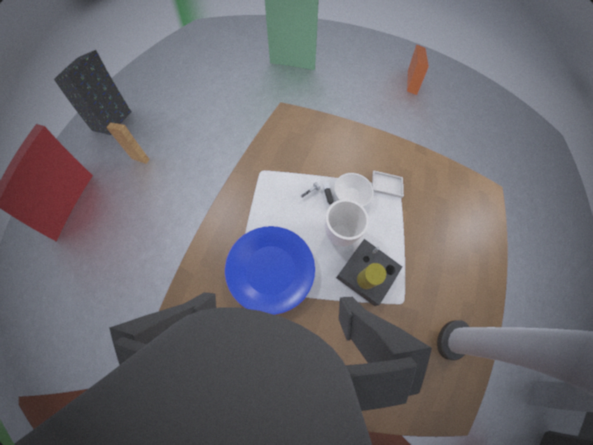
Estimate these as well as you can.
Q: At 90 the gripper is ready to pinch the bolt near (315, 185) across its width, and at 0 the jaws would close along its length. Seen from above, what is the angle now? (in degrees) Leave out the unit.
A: 39
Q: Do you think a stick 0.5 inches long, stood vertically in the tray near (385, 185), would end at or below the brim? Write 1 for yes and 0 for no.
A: 0
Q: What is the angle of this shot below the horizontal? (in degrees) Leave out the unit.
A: 66
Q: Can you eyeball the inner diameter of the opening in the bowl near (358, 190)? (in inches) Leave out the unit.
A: 3.3
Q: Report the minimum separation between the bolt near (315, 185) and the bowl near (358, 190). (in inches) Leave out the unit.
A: 1.3
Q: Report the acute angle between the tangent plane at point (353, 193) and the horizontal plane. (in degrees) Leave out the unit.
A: 2
